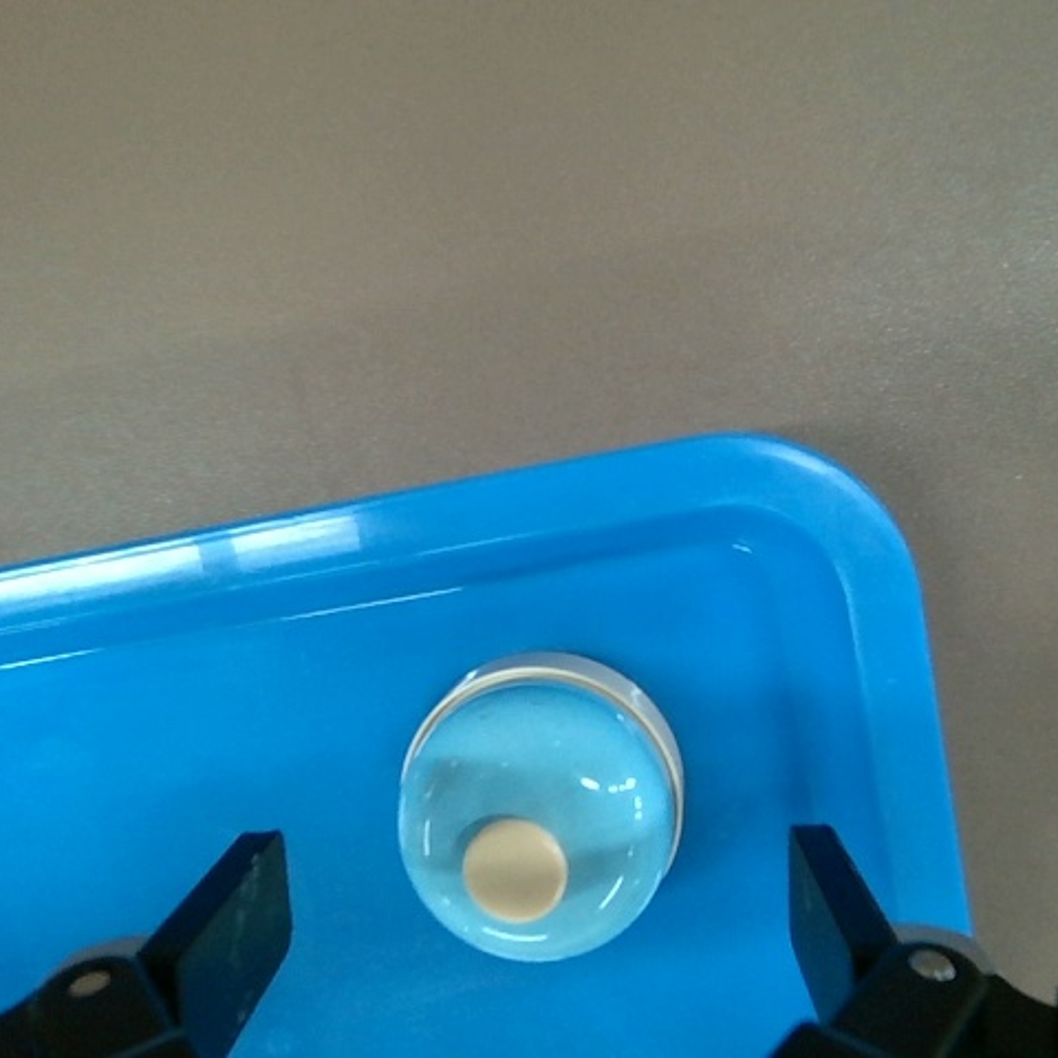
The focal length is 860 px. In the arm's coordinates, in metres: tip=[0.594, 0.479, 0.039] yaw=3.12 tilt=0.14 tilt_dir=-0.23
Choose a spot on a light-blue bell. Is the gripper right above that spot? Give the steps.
Light-blue bell: at (543, 805)
Spot straight below the gripper: (537, 842)
Error right in the image ≈ 0.001 m
Error up in the image ≈ 0.007 m
Image right, in the arm's axes = (cos(yaw), sin(yaw)) = (cos(3.12), sin(3.12)) = (-1.000, 0.022)
Image up, in the arm's axes = (-sin(yaw), cos(yaw)) = (-0.022, -1.000)
Move = error right × image right + error up × image up = 0.001 × (-1.000, 0.022) + 0.007 × (-0.022, -1.000) = (-0.001, -0.007) m
New position = tip + move = (0.594, 0.479) + (-0.001, -0.007) = (0.593, 0.472) m
Length of the move = √((-0.001)² + (-0.007)²) = 0.007 m
Lined up (within 0.02 m)? 0.007 < 0.02, so yes
